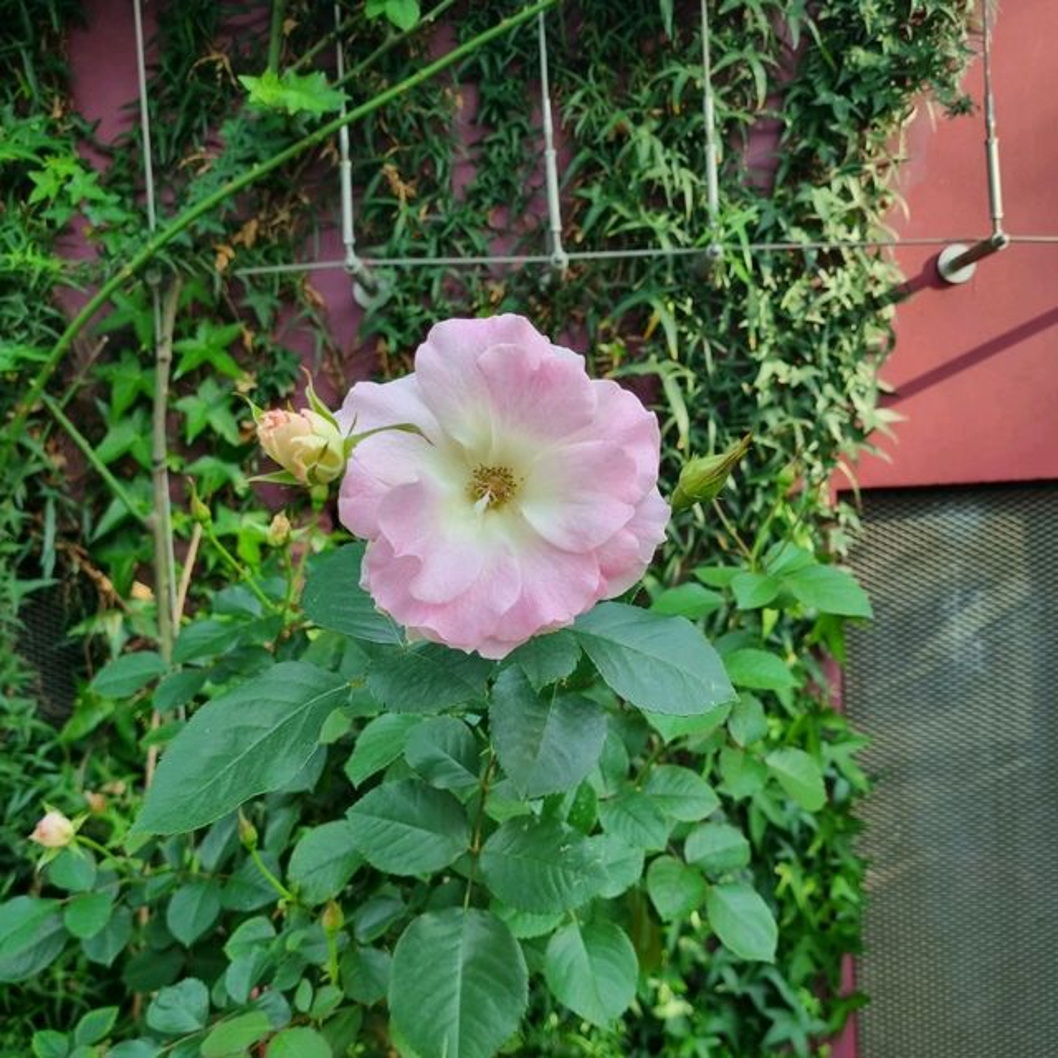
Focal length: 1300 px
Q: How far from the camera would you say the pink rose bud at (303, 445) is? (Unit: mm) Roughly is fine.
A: 323 millimetres
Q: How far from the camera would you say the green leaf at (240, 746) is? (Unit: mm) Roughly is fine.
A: 343 millimetres
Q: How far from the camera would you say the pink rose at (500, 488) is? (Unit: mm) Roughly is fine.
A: 346 millimetres
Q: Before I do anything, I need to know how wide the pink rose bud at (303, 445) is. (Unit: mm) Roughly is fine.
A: 16 millimetres
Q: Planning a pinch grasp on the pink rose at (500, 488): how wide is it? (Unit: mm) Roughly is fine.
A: 87 millimetres
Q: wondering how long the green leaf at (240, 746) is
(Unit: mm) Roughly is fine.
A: 66 millimetres
